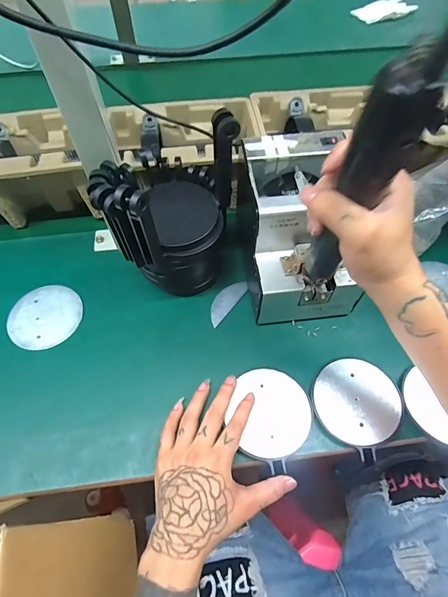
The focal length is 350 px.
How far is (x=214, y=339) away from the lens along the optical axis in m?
0.450

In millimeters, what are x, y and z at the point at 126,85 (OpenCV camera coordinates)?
(-224, -489, 810)

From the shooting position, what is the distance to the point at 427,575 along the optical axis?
1.410ft

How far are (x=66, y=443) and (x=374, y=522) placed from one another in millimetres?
445

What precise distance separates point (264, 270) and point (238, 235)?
0.129 meters

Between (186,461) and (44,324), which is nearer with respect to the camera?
(186,461)

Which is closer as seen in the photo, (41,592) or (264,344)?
(41,592)

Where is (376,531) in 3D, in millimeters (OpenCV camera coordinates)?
(218, 333, 503)

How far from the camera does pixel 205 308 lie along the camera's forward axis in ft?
1.560

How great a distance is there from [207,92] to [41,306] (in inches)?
23.90

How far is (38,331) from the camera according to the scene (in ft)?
1.474

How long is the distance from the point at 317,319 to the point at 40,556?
0.381m

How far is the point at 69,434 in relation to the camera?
15.15 inches

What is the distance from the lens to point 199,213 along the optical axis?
0.414m

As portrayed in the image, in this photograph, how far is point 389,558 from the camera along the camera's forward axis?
0.459 metres

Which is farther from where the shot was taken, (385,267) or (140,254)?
(140,254)

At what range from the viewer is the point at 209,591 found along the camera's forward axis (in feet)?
1.424

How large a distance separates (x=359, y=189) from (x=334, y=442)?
0.272 meters

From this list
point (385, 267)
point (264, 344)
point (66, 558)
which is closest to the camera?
point (385, 267)

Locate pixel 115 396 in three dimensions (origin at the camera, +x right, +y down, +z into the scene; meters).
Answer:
(-0.125, 0.113, 0.406)

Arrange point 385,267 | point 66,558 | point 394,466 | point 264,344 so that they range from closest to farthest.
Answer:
point 385,267, point 66,558, point 264,344, point 394,466

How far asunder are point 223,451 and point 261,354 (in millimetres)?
136

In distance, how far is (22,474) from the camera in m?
0.367
